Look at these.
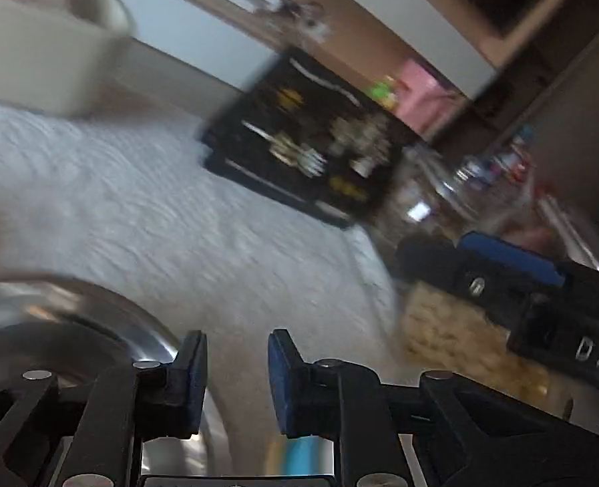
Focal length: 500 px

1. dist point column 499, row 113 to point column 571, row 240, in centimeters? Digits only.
239.9
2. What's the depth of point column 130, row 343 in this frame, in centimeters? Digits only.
26.0
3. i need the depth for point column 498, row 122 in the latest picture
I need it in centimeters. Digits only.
263.0
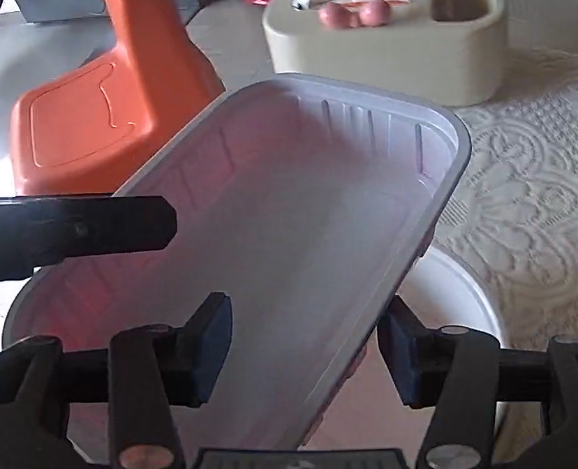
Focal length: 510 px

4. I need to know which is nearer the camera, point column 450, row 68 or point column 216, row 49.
point column 450, row 68
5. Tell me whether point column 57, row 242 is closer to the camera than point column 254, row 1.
Yes
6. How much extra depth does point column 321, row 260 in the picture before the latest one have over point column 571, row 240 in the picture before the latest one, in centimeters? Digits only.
11.2
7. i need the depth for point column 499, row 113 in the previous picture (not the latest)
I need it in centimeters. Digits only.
258.7
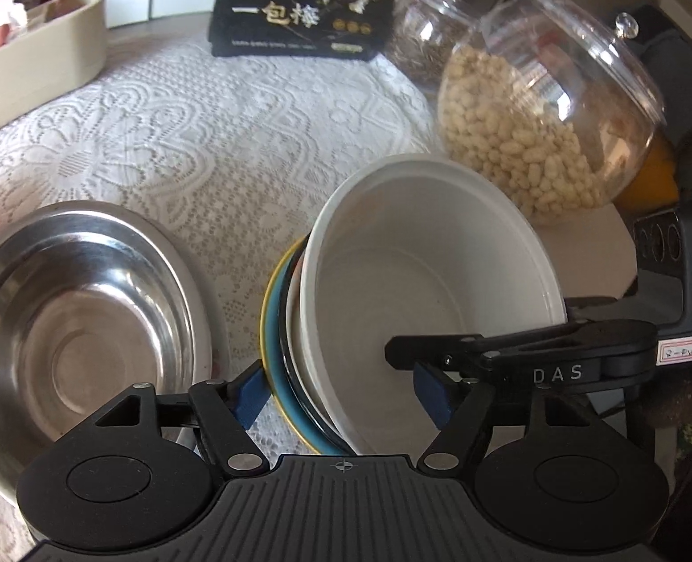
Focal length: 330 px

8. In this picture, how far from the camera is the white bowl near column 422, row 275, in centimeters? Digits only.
18.9
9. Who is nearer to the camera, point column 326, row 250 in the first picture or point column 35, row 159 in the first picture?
point column 35, row 159 in the first picture
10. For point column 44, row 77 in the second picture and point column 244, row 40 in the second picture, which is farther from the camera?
point column 44, row 77 in the second picture
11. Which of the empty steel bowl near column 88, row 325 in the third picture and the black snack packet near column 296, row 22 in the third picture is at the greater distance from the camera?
black snack packet
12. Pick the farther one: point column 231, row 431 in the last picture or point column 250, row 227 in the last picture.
point column 250, row 227 in the last picture
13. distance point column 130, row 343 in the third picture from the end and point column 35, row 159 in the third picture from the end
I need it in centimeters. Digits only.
20.7
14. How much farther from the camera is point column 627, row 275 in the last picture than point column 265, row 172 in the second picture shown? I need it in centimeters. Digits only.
28.6
